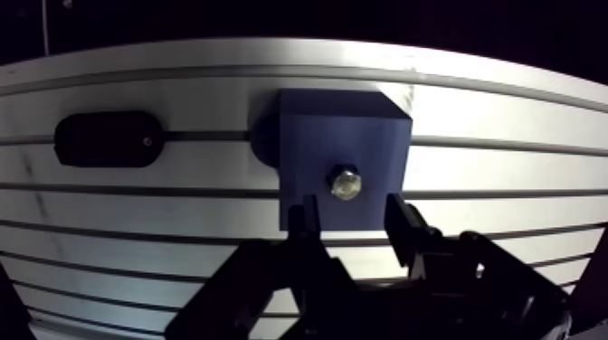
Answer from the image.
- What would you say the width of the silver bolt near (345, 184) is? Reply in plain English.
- Edge to edge, the silver bolt near (345, 184) spans 0.7 inches.
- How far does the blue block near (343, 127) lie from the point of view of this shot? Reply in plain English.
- The camera is separated from the blue block near (343, 127) by 7.3 inches.
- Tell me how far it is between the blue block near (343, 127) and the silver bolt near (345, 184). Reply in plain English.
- A straight line from the blue block near (343, 127) to the silver bolt near (345, 184) would be 1.2 inches long.
